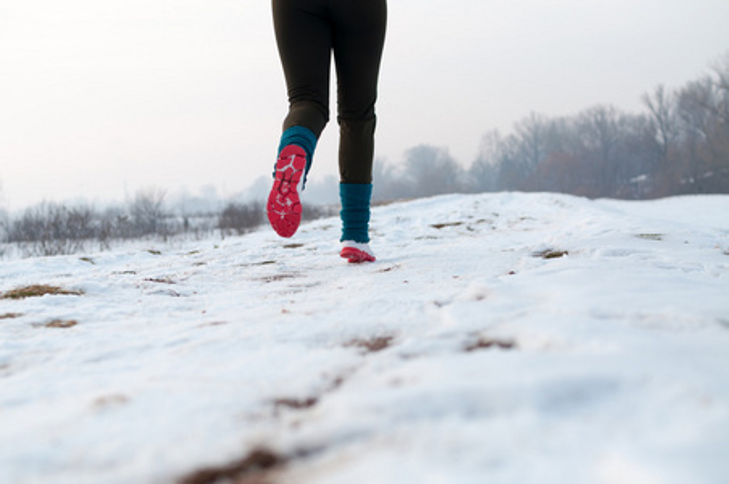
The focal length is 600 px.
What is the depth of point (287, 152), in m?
1.576
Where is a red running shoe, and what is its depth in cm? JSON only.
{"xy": [286, 191], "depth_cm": 156.2}
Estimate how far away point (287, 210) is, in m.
1.574
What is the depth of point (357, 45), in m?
1.794
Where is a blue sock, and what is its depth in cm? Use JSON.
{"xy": [355, 212], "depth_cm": 189.1}
